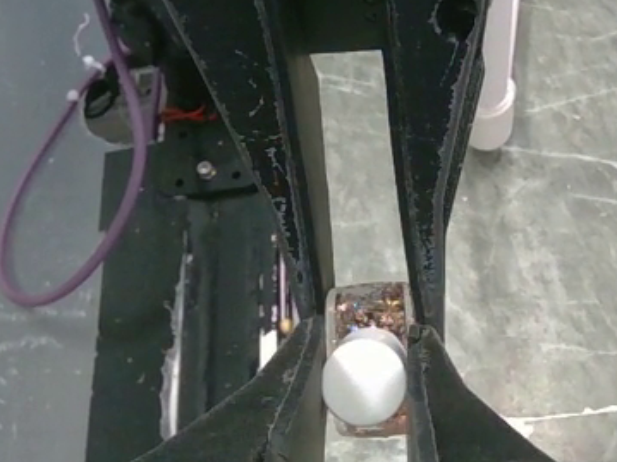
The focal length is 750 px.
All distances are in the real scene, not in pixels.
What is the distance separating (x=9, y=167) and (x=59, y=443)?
219 millimetres

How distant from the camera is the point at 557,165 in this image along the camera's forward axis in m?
0.485

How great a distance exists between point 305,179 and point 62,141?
464 mm

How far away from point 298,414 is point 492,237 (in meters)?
0.393

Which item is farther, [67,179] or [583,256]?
[67,179]

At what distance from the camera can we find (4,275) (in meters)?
0.535

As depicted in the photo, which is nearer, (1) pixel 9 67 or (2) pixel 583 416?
(2) pixel 583 416

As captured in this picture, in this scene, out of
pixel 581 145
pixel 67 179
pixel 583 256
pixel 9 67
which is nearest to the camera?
pixel 583 256

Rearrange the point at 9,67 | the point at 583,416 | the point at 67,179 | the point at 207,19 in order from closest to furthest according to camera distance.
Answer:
the point at 207,19 → the point at 583,416 → the point at 67,179 → the point at 9,67

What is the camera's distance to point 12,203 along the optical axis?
0.560 m

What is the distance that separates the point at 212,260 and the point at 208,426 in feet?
1.363

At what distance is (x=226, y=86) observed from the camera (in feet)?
0.479

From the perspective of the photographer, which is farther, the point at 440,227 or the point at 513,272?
the point at 513,272

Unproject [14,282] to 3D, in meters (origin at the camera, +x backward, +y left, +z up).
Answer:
(-0.531, 0.197, -0.035)

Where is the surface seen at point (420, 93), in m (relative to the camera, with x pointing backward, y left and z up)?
(-0.141, -0.022, 0.026)

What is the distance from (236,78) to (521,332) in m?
0.340

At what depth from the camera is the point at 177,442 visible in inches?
3.57

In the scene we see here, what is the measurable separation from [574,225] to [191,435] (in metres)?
0.414

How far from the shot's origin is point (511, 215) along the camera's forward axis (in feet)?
1.560

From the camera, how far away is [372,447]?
0.429m

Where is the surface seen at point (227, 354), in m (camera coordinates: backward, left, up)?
(-0.473, 0.049, -0.077)

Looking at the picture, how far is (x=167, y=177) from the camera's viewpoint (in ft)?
1.758

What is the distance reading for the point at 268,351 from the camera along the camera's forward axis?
0.470m
